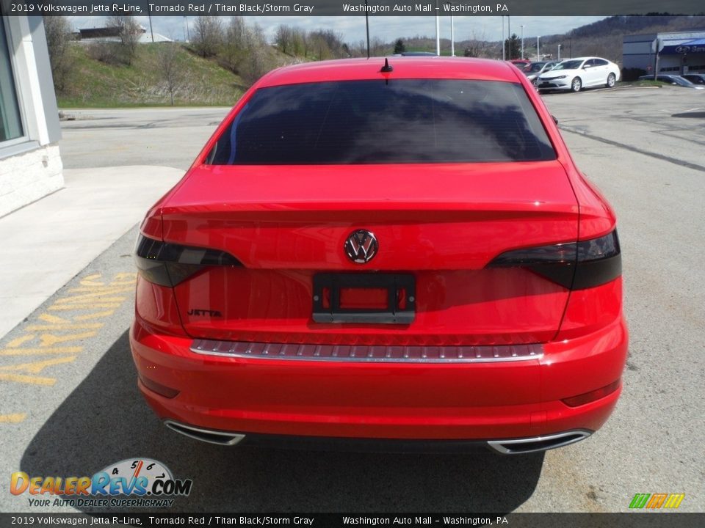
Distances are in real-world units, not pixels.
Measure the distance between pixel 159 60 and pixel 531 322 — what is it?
191 feet

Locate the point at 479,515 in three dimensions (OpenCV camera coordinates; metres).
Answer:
(0.50, 1.00, 2.71)

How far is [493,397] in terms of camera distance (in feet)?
7.54

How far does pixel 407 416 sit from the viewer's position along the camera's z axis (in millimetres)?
2344

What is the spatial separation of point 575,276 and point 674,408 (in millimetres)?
1560

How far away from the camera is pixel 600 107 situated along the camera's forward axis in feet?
78.3

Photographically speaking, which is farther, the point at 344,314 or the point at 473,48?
the point at 473,48

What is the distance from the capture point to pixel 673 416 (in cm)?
337

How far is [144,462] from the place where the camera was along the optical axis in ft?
10.1

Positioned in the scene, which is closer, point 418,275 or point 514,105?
point 418,275

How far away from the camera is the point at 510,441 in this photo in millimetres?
2371

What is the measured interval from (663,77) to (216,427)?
45.4m

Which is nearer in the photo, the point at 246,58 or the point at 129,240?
the point at 129,240

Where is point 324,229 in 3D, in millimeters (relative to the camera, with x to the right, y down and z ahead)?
(-96, -118, 2309)

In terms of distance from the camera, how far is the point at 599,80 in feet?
114

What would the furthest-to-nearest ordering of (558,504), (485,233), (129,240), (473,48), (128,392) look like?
(473,48) > (129,240) > (128,392) > (558,504) > (485,233)

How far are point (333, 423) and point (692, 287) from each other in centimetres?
399

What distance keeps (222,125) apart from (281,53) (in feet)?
251

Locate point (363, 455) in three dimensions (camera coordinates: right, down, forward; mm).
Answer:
(49, 874, 3117)

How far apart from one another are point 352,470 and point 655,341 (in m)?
2.33

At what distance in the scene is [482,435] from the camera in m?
2.35

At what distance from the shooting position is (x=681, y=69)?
75.1m

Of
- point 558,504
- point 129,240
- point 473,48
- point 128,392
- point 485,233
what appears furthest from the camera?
point 473,48
